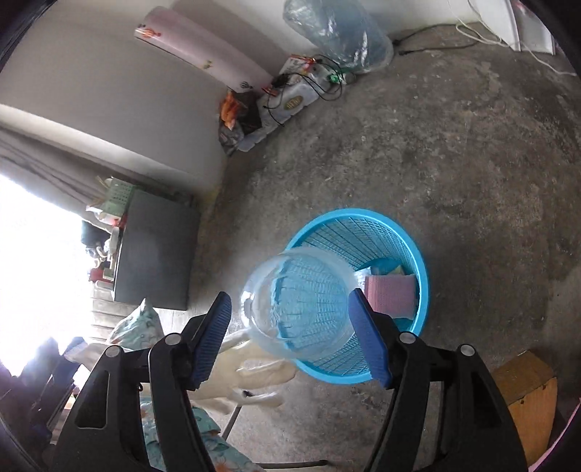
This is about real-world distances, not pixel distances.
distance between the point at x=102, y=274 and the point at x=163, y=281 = 15 inches.
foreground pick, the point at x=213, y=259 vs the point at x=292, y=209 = The point at x=292, y=209.
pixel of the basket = x=422, y=275
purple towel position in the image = Purple towel not found.
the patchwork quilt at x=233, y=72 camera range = Patchwork quilt not found.
